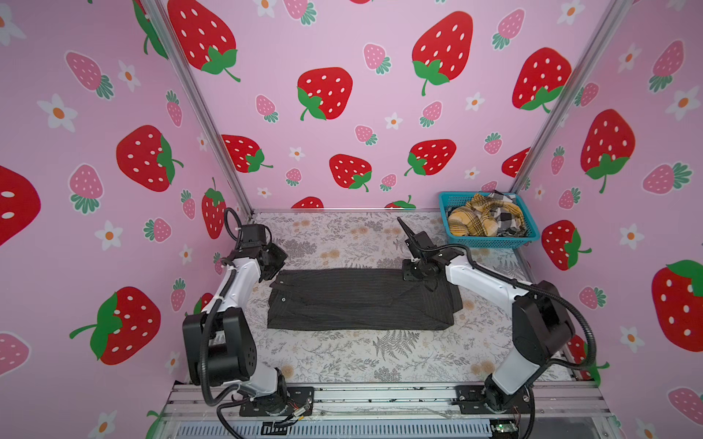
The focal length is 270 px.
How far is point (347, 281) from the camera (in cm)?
97.4
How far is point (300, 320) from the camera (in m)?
0.909
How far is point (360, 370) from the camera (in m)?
0.812
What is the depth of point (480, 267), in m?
0.574
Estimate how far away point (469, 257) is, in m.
0.614
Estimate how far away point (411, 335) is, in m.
0.873
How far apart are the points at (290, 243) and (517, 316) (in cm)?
87.8
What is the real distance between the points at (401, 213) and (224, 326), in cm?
93.1
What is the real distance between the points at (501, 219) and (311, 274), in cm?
76.8
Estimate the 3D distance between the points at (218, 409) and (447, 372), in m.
0.628
